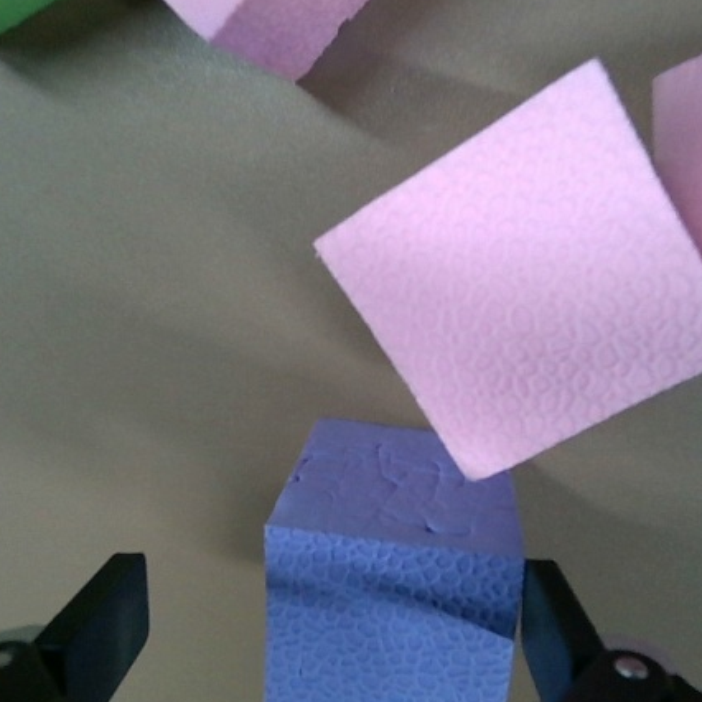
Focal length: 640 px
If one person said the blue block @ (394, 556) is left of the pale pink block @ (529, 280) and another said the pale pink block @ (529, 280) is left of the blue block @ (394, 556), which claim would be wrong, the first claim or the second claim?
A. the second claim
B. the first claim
A
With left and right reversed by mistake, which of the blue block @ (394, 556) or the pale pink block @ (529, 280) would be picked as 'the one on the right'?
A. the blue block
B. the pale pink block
A
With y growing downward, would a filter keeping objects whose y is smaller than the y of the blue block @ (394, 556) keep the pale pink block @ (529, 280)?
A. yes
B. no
A
